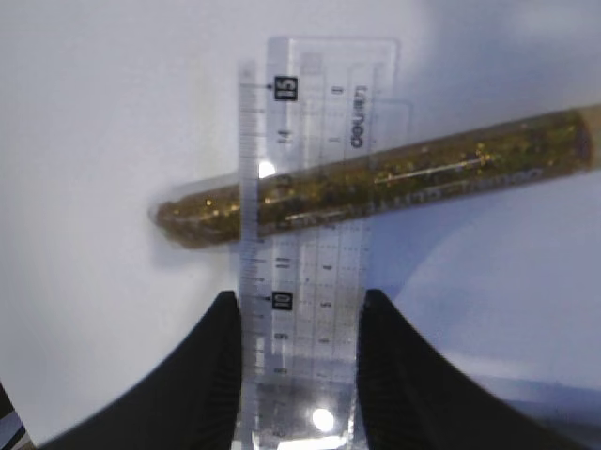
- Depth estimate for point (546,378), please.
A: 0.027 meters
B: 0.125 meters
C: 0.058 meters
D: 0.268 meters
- B
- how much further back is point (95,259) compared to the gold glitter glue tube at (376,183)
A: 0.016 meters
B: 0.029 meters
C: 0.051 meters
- B
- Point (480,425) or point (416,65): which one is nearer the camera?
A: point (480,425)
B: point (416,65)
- A
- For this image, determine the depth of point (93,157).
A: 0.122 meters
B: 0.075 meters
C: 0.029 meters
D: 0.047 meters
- A
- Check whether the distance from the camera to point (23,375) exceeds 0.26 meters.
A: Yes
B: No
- B
